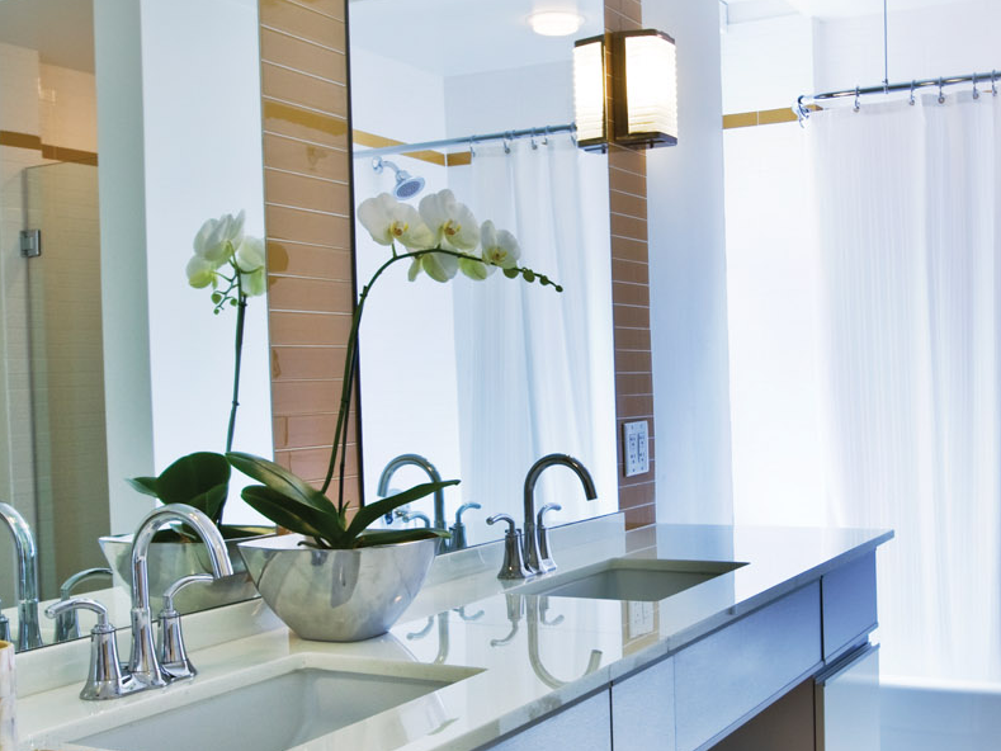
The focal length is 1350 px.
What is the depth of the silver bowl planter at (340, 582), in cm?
170.0
